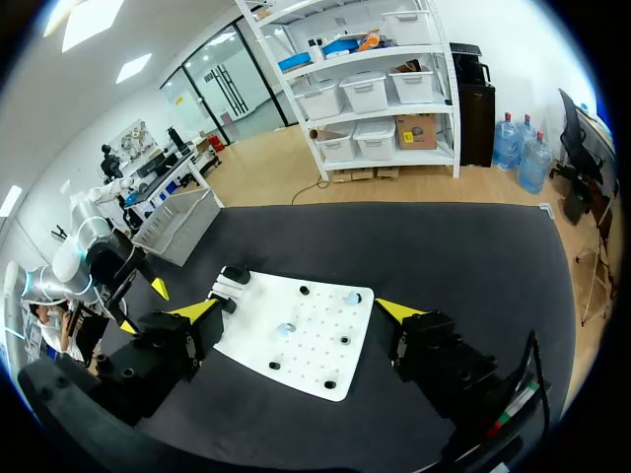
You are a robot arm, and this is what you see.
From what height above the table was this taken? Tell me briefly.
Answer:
The camera is 10.7 inches above the table.
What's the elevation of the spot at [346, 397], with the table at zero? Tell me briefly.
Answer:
Relative to the table, the height of the spot at [346, 397] is 0.0 inches.
